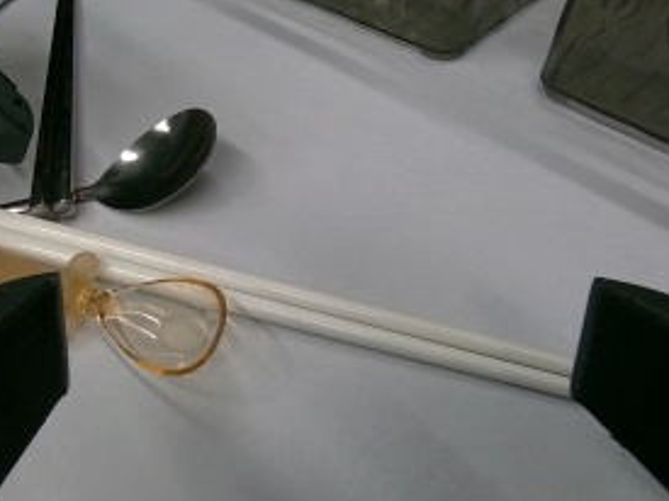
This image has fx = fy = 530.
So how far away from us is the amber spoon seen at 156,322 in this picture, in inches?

5.8 in

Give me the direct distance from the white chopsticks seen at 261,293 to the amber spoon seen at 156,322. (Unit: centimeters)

3.1 cm

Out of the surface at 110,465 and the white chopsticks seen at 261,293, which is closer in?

the surface at 110,465

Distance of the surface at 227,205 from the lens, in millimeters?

177 mm

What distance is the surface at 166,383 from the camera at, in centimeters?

13.8 cm

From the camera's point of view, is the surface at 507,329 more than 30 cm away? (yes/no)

no

